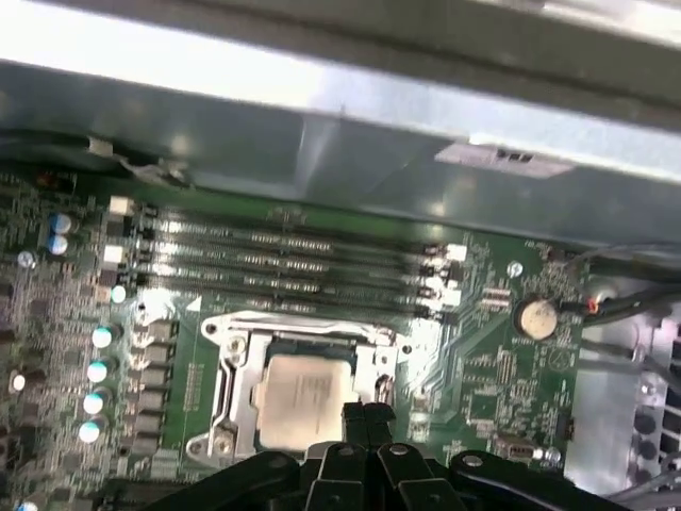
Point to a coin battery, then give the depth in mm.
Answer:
(535, 316), 213 mm

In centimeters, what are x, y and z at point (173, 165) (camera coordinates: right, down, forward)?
(-6.9, -4.0, 17.6)

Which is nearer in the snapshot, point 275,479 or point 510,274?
point 275,479

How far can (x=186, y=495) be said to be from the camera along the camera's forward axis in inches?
3.44

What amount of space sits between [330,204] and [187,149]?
70mm

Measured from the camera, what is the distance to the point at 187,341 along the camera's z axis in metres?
0.193

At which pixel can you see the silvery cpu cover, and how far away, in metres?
[226,367], 0.191 metres

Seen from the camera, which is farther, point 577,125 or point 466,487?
point 466,487

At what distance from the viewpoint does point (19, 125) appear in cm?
12.9

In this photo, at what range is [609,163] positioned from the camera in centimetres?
5.9

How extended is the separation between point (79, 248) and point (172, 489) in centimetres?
11.8

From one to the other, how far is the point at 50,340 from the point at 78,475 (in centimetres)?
6.2

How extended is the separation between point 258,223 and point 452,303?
0.099 meters

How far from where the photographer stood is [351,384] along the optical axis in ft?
0.650

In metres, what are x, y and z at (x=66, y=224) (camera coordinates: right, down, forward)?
(-0.115, -0.015, 0.178)

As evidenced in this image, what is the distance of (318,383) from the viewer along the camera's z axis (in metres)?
0.195

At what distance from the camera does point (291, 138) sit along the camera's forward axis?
0.383 feet

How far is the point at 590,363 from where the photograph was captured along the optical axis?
24.1cm

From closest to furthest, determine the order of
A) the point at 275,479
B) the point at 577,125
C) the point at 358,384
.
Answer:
the point at 577,125
the point at 275,479
the point at 358,384
